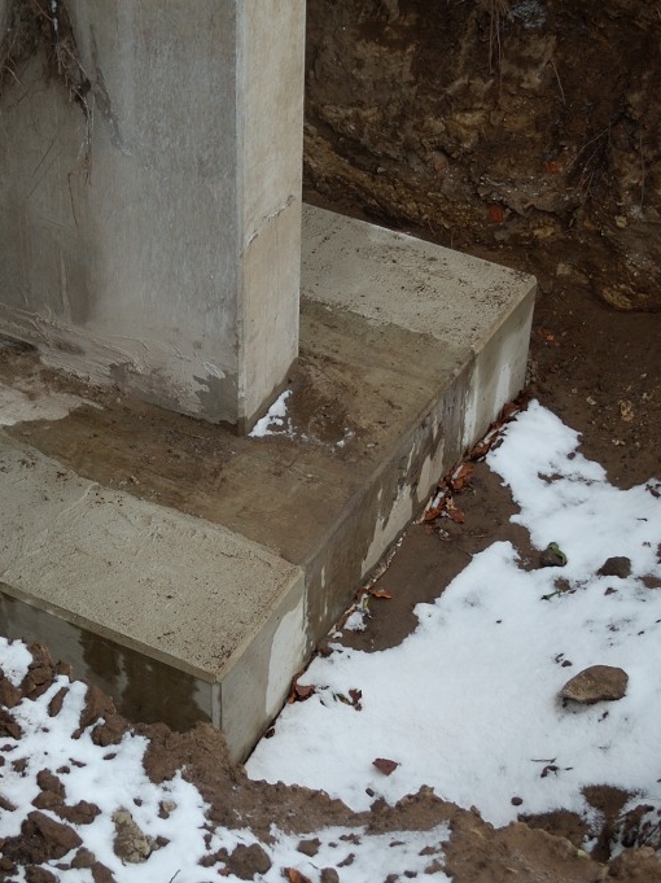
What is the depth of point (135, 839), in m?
3.365
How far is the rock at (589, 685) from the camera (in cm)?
398.3
